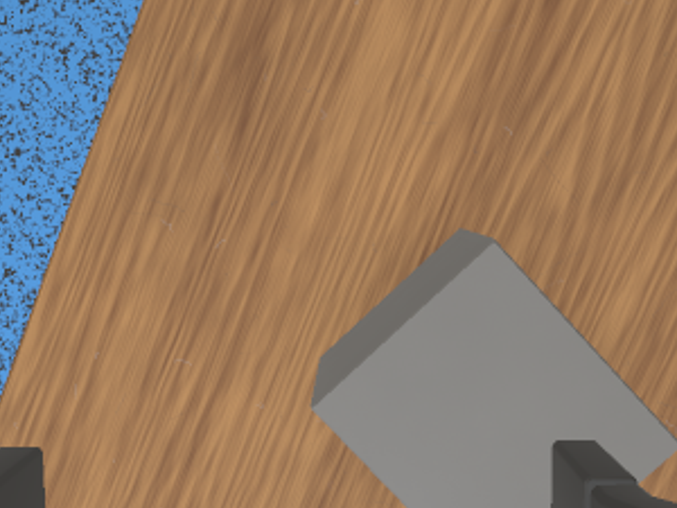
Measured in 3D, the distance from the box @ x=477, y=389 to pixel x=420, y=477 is 4 cm.
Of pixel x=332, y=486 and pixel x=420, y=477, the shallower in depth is pixel x=420, y=477.
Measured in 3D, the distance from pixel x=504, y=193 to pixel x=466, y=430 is 12 cm.
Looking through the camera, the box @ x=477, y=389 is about 26 cm away.
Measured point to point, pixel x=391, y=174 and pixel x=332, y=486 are 15 cm apart.
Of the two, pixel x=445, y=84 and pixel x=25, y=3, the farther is pixel x=25, y=3.
